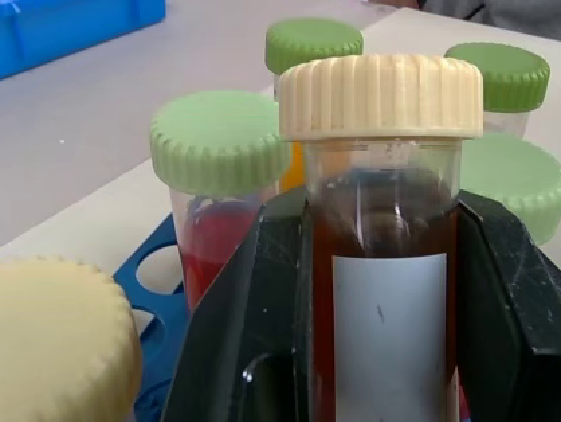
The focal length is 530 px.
From where this photo was taken, how far away is the spot at pixel [180, 132]? Approx. 0.126m
Could you estimate how much farther the spot at pixel [12, 53] is from the camera than the spot at pixel [200, 131]? Approx. 0.271m
Find the depth of the spot at pixel [450, 296]. Approx. 0.080m
Distance of the spot at pixel [91, 174] from the lens? Approx. 0.318m
The spot at pixel [411, 187] — depth? Approx. 0.074m
What is the distance between the camera and the spot at pixel [226, 161]? Approx. 0.122m
What distance is there between the spot at pixel [226, 161] and the spot at pixel [12, 53]? Approx. 0.345m
